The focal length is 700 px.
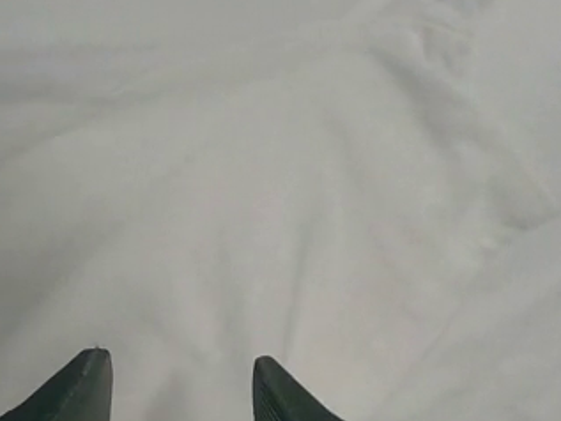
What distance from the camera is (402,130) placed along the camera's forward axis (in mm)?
244

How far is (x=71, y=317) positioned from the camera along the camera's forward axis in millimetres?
209

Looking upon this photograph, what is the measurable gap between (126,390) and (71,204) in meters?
0.067

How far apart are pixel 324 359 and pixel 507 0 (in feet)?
0.446

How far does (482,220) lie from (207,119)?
11.5 cm

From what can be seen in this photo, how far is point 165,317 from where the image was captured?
22.3cm

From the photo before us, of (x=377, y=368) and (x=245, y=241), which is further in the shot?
(x=377, y=368)

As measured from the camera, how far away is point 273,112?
22.2 cm

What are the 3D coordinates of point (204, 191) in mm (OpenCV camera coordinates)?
(-24, -6, 219)

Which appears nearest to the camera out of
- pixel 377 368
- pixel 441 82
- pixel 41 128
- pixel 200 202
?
pixel 41 128

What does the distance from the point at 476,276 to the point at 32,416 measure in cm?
20.9

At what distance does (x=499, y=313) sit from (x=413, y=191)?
0.232ft

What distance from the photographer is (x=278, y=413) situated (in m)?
0.106

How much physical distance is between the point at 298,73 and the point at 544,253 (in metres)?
0.131

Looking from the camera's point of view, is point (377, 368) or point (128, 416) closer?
point (128, 416)

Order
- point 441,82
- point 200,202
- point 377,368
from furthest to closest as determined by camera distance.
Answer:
point 377,368 > point 441,82 > point 200,202

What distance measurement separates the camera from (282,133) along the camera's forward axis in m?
0.225

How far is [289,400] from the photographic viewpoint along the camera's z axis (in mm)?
111

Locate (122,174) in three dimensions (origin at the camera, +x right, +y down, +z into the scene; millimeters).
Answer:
(-47, -11, 206)

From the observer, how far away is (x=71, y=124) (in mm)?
196

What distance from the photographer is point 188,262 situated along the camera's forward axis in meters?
0.222

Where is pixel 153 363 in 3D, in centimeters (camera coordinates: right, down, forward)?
(-4.2, 5.1, 22.6)
